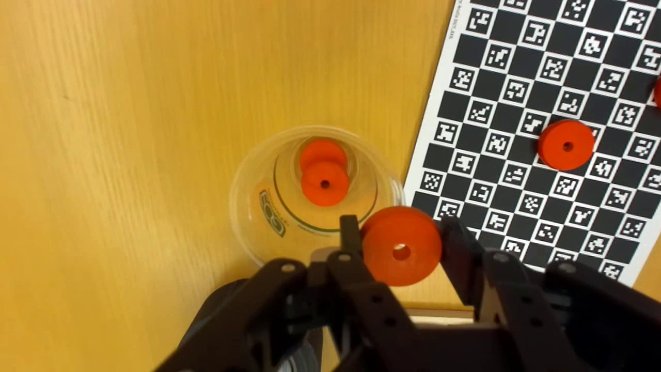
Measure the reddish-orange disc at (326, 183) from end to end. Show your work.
Real span ≈ 3.6 cm
Opposite edges: (301, 183), (348, 183)
Span in pixels = 348 - 301 = 47 px
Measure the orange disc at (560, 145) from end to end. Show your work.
Real span ≈ 3.8 cm
Opposite edges: (538, 145), (593, 145)
Span in pixels = 593 - 538 = 55 px
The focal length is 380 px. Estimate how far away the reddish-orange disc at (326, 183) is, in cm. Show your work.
Depth = focal length * real span / span in pixels = 380 * 3.6 / 47 = 29.1 cm
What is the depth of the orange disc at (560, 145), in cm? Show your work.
Depth = focal length * real span / span in pixels = 380 * 3.8 / 55 = 26.3 cm
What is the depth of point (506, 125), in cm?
28.3
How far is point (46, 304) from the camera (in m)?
0.354
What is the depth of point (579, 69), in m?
0.268
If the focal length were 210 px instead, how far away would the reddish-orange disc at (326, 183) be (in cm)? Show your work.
Depth = focal length * real span / span in pixels = 210 * 3.6 / 47 = 16.1 cm
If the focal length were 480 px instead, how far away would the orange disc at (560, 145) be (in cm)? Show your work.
Depth = focal length * real span / span in pixels = 480 * 3.8 / 55 = 33.2 cm
